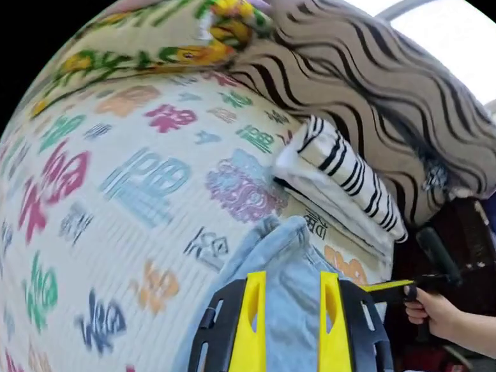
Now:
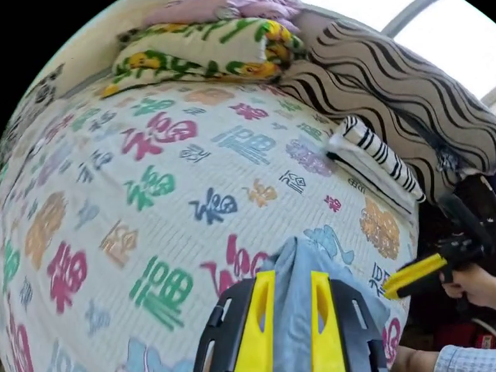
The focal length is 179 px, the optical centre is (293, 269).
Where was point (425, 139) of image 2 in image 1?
[412, 148]
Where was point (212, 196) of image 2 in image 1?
[95, 308]
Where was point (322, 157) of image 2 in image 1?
[265, 185]
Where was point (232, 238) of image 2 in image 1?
[130, 371]
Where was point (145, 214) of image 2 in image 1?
[43, 336]
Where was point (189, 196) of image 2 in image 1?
[73, 309]
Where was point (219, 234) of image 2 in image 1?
[113, 367]
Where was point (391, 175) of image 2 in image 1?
[366, 211]
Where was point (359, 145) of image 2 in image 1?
[322, 169]
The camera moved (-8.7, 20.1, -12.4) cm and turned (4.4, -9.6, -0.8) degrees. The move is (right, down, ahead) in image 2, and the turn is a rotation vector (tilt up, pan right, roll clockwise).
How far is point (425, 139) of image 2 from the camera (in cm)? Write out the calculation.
Match in image 1: (412, 148)
Lens distortion: too large to triangulate
Depth ≈ 55.9 cm
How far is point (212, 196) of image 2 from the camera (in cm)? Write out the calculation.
Match in image 1: (95, 308)
Lens distortion: too large to triangulate
Depth ≈ 31.0 cm
